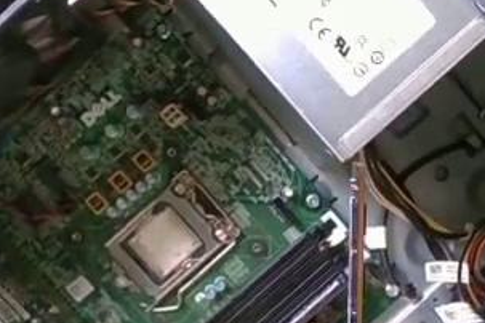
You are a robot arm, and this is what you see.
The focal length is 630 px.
The range from the camera to the CPU socket is 14.6 in.
The breadth of the CPU socket is about 2.7 in.
